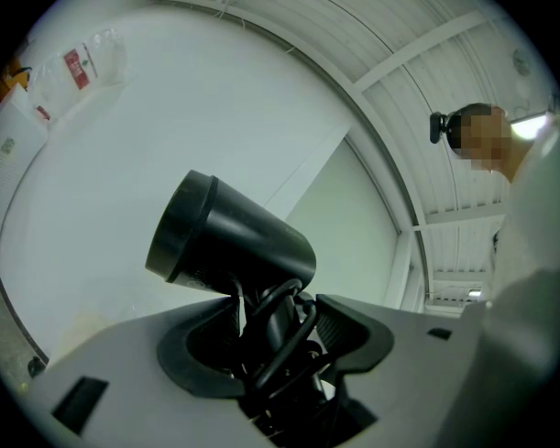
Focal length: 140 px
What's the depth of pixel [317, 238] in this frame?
831 millimetres
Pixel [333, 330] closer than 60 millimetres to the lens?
no
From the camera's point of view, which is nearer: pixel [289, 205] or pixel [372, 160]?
pixel [289, 205]
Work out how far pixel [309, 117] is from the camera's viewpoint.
745 millimetres
